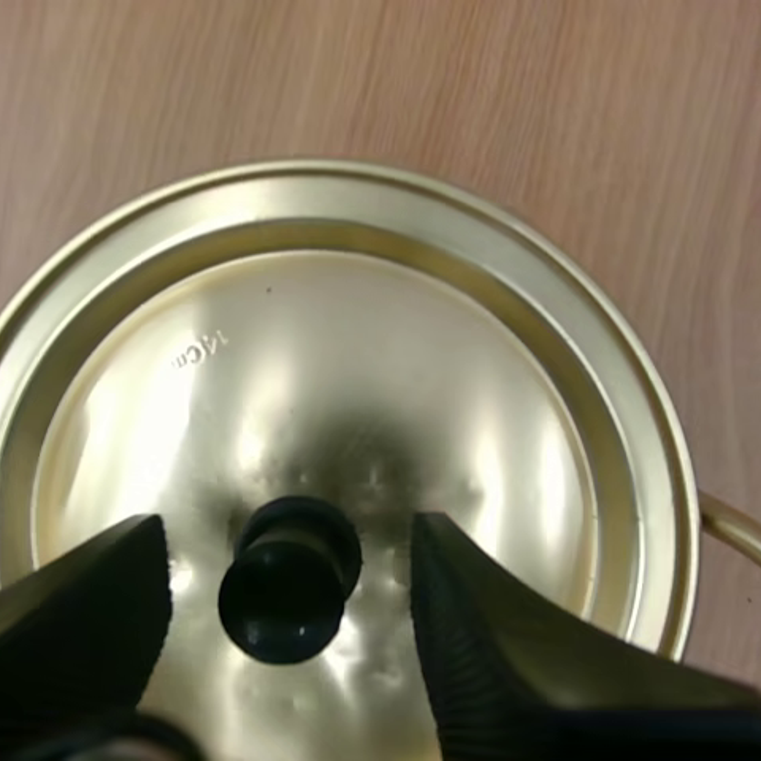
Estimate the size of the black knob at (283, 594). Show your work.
True size ≈ 3.3 cm
Endpoints: (259, 658), (320, 501)
Apparent size = √((320 − 259)² + (658 − 501)²) = 168 px
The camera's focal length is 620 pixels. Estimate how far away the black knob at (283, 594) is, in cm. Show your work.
Depth = focal length × true size / apparent size = 620 × 3.3 / 168 = 12.2 cm
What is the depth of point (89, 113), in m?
0.207
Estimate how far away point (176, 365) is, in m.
0.139
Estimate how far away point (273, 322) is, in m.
0.139
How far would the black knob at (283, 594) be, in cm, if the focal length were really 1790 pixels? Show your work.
Depth = focal length × true size / apparent size = 1790 × 3.3 / 168 = 35.2 cm
